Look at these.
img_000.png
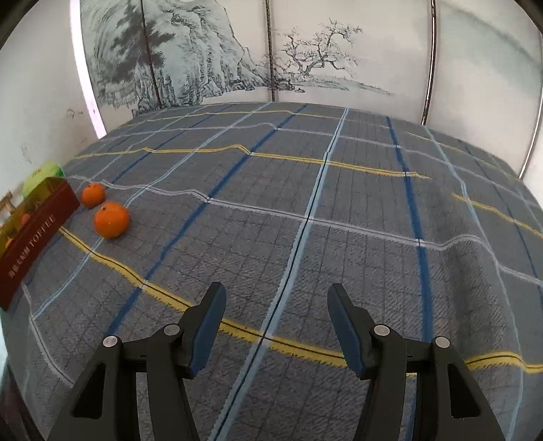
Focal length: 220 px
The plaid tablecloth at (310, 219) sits 19 cm from the camera.
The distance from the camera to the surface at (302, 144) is 31 cm.
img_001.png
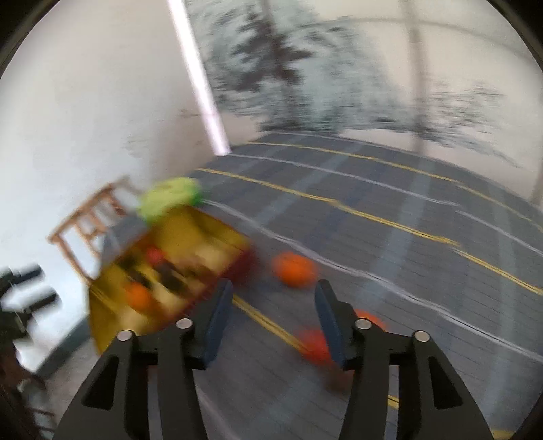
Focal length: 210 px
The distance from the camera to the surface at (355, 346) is 6 cm.
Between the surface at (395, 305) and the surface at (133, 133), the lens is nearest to the surface at (395, 305).
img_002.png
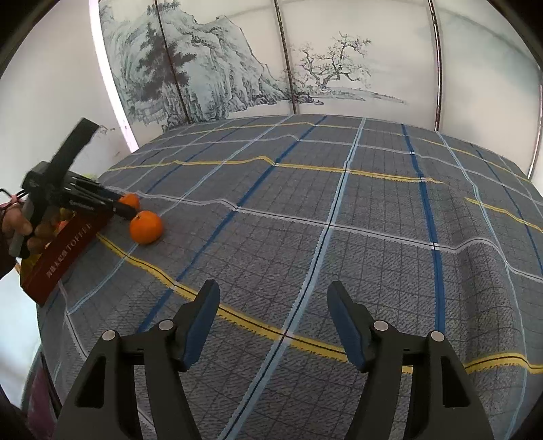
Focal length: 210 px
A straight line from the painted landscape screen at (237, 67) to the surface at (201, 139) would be 37 cm long.
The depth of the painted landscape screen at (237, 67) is 59 cm.
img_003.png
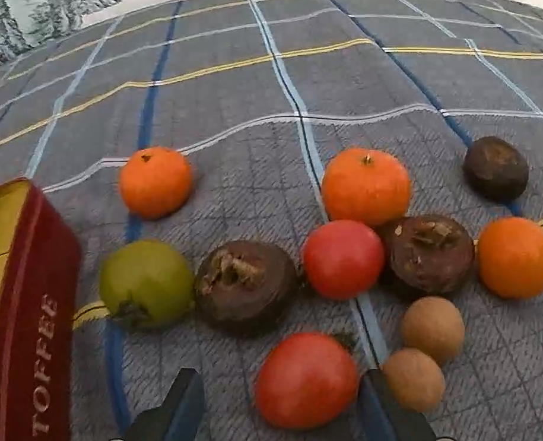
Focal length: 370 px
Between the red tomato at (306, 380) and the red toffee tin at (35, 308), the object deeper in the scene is the red toffee tin.
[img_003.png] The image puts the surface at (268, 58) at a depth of 30 cm.
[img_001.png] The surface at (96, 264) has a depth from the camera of 81 cm.
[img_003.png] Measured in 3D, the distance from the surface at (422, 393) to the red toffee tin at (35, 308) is 15 cm.
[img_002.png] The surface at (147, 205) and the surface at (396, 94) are 70 cm apart.
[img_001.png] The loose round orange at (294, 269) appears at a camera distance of 22 cm.
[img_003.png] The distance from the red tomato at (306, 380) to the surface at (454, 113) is 22 cm.
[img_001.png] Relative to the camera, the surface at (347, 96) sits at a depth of 57 cm.
